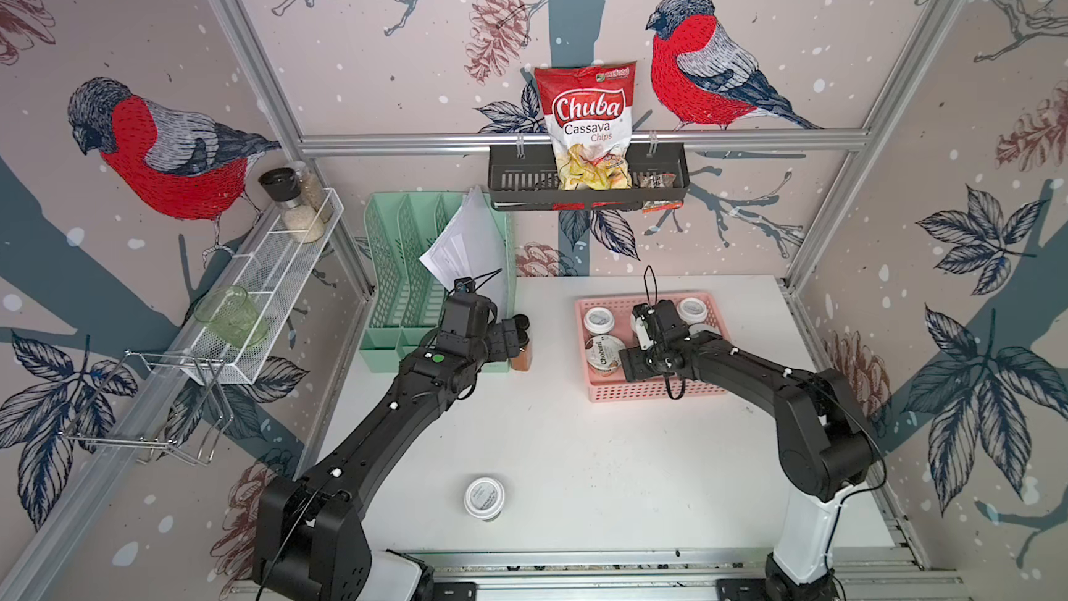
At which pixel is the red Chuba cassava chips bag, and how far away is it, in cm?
(590, 155), 87.0 cm
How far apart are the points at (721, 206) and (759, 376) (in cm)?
67.7
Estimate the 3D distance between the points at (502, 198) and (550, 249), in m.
0.300
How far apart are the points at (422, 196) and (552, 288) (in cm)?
41.0
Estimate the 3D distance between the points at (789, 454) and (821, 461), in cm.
3.5
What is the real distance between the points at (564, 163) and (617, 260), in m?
0.405
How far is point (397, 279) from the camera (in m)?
1.220
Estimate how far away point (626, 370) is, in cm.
90.5
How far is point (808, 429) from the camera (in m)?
0.511
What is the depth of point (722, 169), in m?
1.050
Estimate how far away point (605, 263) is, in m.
1.245
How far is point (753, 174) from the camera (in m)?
1.058
